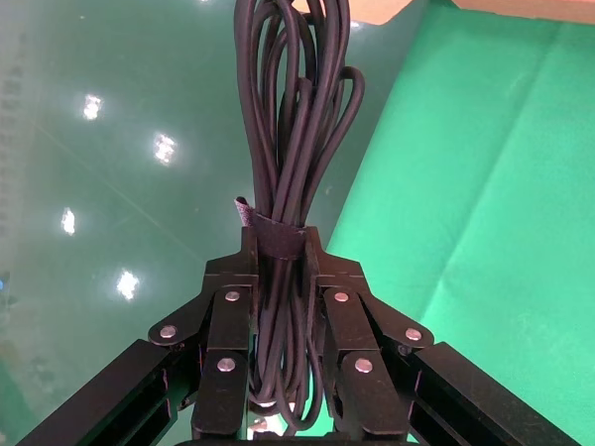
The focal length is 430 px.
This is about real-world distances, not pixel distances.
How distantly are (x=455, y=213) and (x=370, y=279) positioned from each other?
3.96 inches

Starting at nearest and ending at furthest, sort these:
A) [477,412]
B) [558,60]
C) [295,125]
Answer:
[477,412] < [295,125] < [558,60]

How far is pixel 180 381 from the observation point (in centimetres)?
10.3

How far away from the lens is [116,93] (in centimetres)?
66.3

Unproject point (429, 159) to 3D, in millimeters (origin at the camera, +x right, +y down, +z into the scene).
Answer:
(114, -55, 389)

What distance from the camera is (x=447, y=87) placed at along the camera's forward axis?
14.88 inches

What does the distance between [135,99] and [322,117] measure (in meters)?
0.57

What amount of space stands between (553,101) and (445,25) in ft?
0.35

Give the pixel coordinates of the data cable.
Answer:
[291,141]

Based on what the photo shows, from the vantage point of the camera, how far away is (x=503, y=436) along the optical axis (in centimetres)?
8.3

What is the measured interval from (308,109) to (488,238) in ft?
0.89

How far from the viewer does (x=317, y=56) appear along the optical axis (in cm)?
14.8

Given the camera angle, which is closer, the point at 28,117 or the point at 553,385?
the point at 553,385

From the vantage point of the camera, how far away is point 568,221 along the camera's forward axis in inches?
13.23

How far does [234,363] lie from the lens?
94mm

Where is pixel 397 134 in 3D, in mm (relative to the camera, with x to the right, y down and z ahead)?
(89, -80, 403)

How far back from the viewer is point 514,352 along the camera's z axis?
0.36 m

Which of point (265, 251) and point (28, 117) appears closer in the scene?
point (265, 251)
